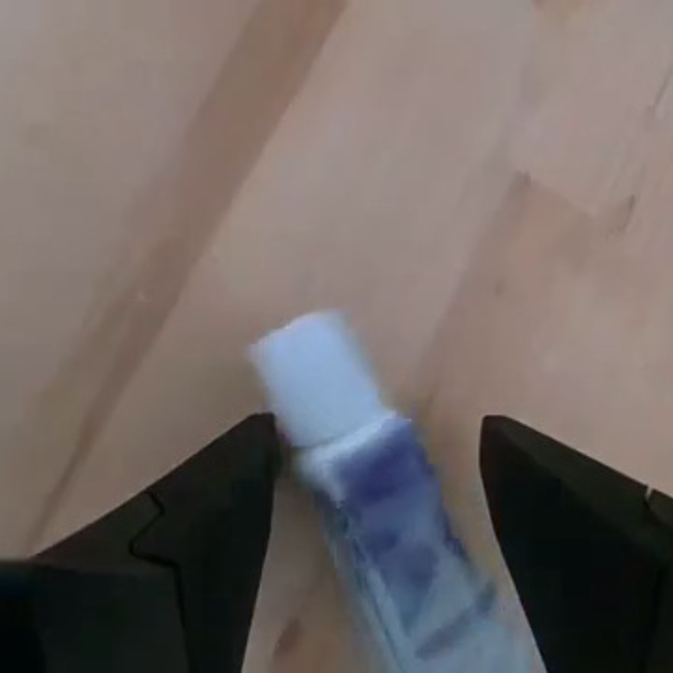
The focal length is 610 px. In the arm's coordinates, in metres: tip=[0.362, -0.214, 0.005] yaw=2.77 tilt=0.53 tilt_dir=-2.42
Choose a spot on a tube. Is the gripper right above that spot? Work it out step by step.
Tube: at (369, 505)
Going straight down, the gripper lands at: (382, 447)
Gap right in the picture: about -0.005 m
Gap up in the picture: about -0.008 m
Picture right, in the arm's axes = (cos(yaw), sin(yaw)) = (cos(2.77), sin(2.77)) = (-0.932, 0.363)
Picture up, in the arm's axes = (-sin(yaw), cos(yaw)) = (-0.363, -0.932)
Move = gap right * picture right + gap up * picture up = -0.005 * (-0.932, 0.363) + (-0.008) * (-0.363, -0.932) = (0.008, 0.006) m
Goal = tip + move = (0.362, -0.214) + (0.008, 0.006) = (0.370, -0.208) m
Distance to move = sqrt(0.008^2 + 0.006^2) = 0.010 m
Lined up (within 0.02 m)? 0.010 < 0.02, so yes
